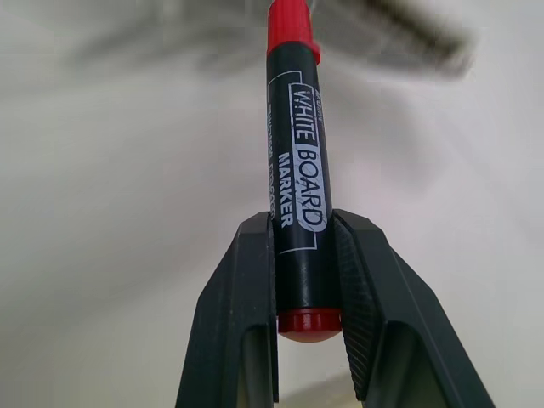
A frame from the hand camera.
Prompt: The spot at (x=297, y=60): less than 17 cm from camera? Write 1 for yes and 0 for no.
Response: 1

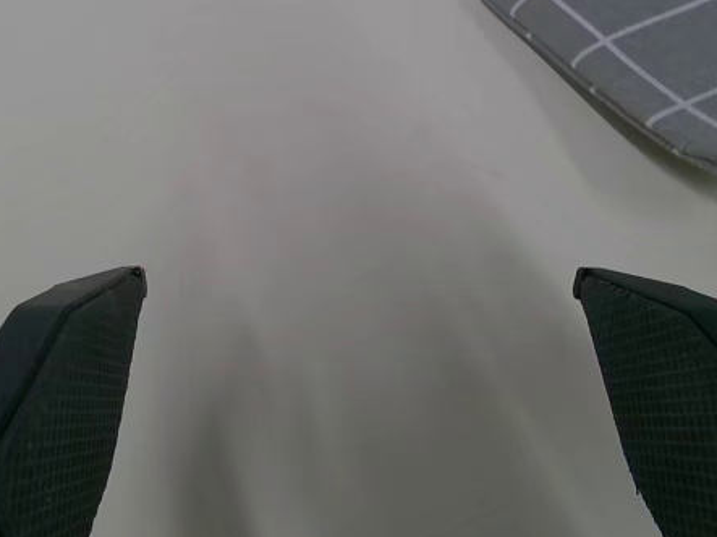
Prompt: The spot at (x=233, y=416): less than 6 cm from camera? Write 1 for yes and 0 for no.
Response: 0

